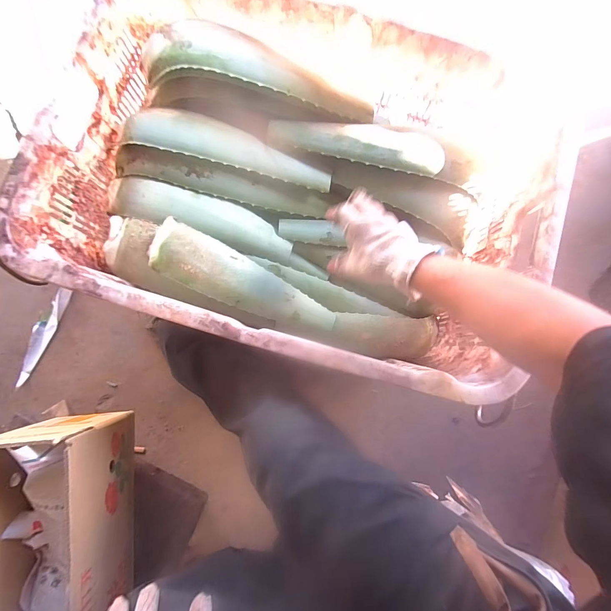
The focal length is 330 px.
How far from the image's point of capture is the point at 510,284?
310 mm

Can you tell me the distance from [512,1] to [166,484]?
5.966 ft

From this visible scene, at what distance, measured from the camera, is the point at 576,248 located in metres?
0.819

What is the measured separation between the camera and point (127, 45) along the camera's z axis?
1.689 feet

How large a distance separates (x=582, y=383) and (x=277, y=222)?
484 mm

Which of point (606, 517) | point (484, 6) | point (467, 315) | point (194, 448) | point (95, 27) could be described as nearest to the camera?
point (606, 517)

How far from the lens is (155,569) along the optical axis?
61.0cm

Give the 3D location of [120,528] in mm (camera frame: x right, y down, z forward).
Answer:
(-307, 369, 550)

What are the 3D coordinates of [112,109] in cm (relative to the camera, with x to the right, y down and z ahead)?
(-30.5, -31.1, 52.6)

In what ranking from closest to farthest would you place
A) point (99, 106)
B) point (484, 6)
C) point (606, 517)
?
point (606, 517), point (99, 106), point (484, 6)

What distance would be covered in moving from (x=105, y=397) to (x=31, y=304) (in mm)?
262

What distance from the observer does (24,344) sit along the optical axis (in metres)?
0.738

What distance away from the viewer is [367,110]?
0.563 metres

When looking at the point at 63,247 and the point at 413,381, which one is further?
the point at 63,247

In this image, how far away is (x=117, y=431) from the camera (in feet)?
1.831

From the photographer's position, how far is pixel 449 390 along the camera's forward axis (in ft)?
1.266

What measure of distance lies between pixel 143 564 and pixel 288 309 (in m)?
0.542

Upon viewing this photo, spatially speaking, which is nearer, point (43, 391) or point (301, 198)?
point (301, 198)

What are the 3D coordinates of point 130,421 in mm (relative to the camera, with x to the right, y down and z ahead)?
(-317, 211, 601)

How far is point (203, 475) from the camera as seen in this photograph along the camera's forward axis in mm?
715

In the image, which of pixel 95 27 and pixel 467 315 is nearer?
pixel 467 315

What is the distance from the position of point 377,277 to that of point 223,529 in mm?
631

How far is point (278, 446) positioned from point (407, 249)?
10.59 inches
